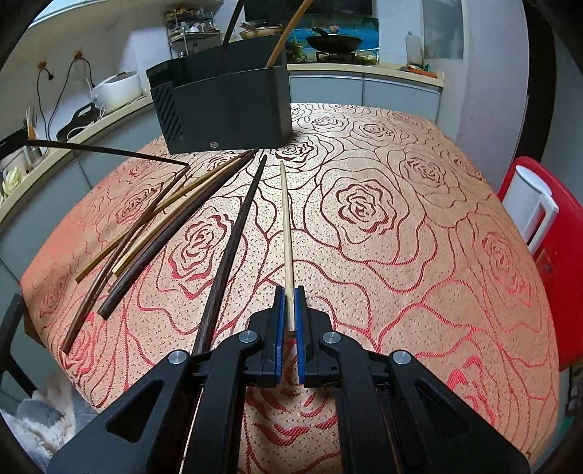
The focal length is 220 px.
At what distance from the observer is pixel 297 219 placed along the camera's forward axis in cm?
18.1

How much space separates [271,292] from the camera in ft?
0.447

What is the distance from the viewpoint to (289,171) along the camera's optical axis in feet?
0.785

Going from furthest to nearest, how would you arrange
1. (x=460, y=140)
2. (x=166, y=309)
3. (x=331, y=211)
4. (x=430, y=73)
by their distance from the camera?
(x=430, y=73) > (x=460, y=140) > (x=331, y=211) > (x=166, y=309)

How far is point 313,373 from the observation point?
0.205ft

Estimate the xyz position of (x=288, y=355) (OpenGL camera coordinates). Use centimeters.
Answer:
(0.0, -6.1, -10.7)

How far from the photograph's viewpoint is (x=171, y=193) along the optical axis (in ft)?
0.763

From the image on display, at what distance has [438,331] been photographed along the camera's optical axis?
10.4cm

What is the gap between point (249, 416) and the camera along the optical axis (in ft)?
0.273

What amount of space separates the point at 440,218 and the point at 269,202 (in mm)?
159

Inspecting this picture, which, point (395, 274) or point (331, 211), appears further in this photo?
point (331, 211)

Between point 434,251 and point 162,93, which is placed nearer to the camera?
point 434,251

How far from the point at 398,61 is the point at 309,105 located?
1222 mm

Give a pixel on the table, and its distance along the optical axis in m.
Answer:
(401, 219), 0.174 m

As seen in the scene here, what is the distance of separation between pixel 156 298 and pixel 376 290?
0.486 feet

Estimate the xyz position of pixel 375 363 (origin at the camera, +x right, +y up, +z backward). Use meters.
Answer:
(0.031, -0.044, -0.067)

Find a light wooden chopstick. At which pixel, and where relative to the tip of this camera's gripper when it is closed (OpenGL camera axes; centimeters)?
(286, 226), offset (-0.4, 4.7, -4.7)

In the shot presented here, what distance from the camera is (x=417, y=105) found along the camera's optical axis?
79.4cm

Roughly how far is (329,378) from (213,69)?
0.371 metres
